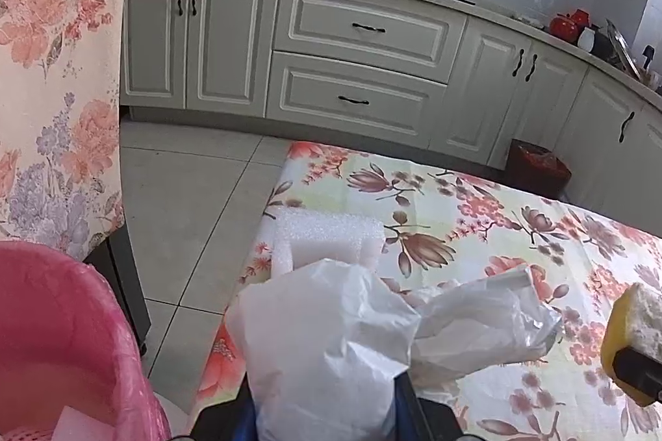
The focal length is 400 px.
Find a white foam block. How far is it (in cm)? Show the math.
Location: (308, 238)
Edge pixels: (273, 242), (384, 242)
Apparent span = 384 - 273 = 111 px
True span ≈ 8.2 cm
Distance = focal length * true span / apparent span = 400 * 8.2 / 111 = 29.5 cm
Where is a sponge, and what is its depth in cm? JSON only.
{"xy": [644, 323], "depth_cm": 16.9}
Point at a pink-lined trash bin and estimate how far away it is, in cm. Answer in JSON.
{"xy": [16, 332], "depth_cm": 23.7}
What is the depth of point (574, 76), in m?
1.32
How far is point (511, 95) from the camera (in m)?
1.45
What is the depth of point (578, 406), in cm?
26.5
